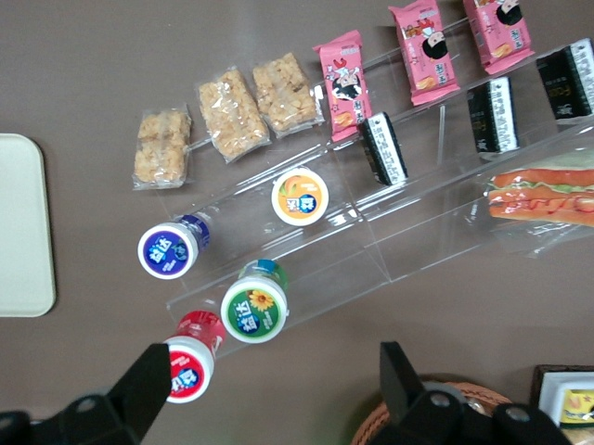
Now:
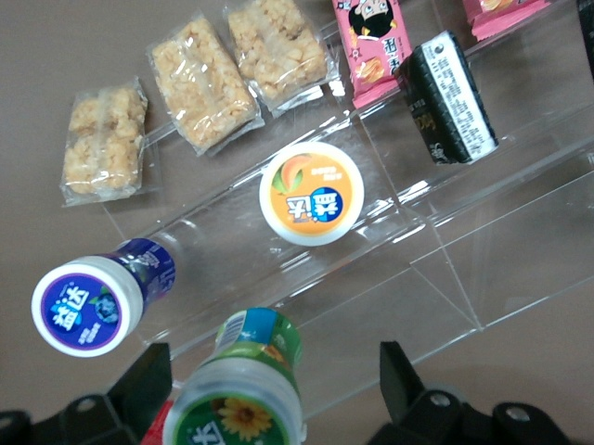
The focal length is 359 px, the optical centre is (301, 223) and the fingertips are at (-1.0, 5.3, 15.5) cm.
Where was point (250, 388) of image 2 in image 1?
[264, 287]
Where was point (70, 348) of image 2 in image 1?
[157, 273]
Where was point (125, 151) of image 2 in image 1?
[178, 156]
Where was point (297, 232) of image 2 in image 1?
[290, 217]
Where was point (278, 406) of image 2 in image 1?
[277, 296]
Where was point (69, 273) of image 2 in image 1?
[161, 231]
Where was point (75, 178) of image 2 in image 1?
[142, 171]
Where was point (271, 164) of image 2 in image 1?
[279, 179]
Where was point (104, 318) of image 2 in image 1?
[178, 257]
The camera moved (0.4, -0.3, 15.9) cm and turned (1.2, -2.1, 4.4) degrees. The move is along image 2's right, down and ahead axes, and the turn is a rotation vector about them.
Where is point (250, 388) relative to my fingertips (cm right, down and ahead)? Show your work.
Same point in image 1: (264, 287)
Lens distortion: small
Corrected for the turn = (264, 287) rotated by (-1.2, 2.1, -4.4) degrees = (282, 297)
Disparity in y = 297 − 388 = -91 px
Pixels from centre = 297 − 223 = 74 px
Depth = (focal length × move down − pixels from centre × move ahead) / disparity = (359 × (-0.3) − 74 × 15.9) / (-91) = (-107.7 − 1176.6) / (-91) = -1284.3 / (-91) = 14.1 cm
Right of the camera = (x − centre x) × depth / focal length = (250 − 301) × 14.1 / 359 = -2.0 cm
Down from the camera = (y − centre y) × depth / focal length = (388 − 223) × 14.1 / 359 = 6.5 cm
Offset = (right, down, depth) − fingertips = (-2.0, 6.5, 14.1) − (-1.0, 5.3, 15.5) = (-1.0, 1.2, -1.4) cm
Between the fingers? maybe
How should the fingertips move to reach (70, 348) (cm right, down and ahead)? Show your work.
Same point in image 1: (157, 273)
Lens distortion: small
Corrected for the turn = (157, 273) rotated by (-1.2, 2.1, -4.4) degrees = (176, 290)
Disparity in x = 176 − 70 = 106 px
Pixels from centre = 176 − 301 = -125 px
Depth = (focal length × move right − pixels from centre × move ahead) / disparity = (359 × 0.4 − (-125) × 15.9) / 106 = (143.6 − (-1987.5)) / 106 = 2131.1 / 106 = 20.1 cm
Right of the camera ≈ -13.1 cm
Down from the camera ≈ 7.1 cm
Offset = (right, down, depth) − fingertips = (-13.1, 7.1, 20.1) − (-1.0, 5.3, 15.5) = (-12.1, 1.8, 4.6) cm
Between the fingers? no
